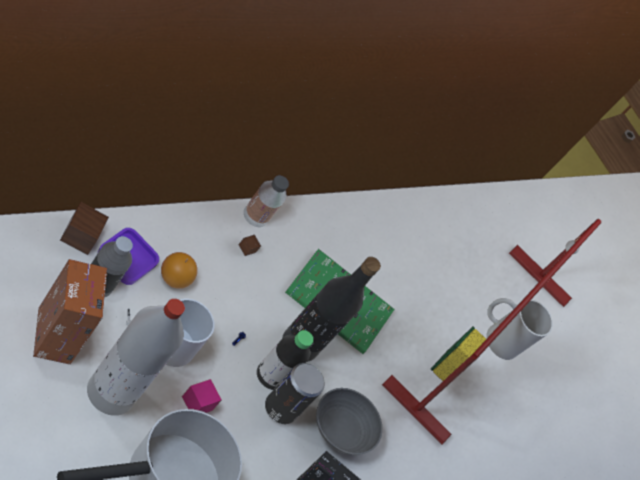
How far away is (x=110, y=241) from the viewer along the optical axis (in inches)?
116.74

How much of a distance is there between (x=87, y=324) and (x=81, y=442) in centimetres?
20.6

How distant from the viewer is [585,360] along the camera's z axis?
3.346 m

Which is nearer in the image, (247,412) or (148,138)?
(247,412)

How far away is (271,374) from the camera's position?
293.4cm

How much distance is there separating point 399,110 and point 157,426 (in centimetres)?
111.3

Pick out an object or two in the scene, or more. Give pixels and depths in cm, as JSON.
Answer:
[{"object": "cube", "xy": [84, 228], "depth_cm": 290.2}, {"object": "box", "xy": [70, 312], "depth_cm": 266.9}]

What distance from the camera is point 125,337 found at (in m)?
2.653

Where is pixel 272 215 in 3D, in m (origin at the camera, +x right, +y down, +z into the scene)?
(-0.091, -0.047, 3.129)

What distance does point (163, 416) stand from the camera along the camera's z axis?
2.727 metres

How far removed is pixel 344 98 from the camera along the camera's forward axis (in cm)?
344.5

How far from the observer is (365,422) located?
9.866 ft

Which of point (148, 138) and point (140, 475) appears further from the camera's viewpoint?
point (148, 138)

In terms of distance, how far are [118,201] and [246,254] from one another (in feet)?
1.726

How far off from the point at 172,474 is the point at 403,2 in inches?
40.81

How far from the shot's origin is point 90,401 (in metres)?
2.792

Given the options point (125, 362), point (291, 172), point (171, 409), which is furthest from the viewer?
point (291, 172)

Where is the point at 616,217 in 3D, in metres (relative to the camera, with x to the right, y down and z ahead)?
(0.656, -0.050, 3.610)
